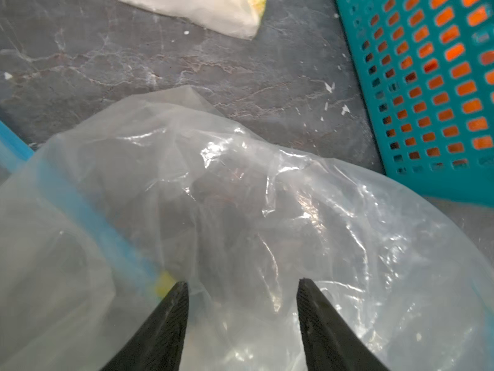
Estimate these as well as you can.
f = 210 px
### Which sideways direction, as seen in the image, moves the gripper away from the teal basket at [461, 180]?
left

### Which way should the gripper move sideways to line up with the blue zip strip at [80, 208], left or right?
left

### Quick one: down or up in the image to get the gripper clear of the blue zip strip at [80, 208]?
down

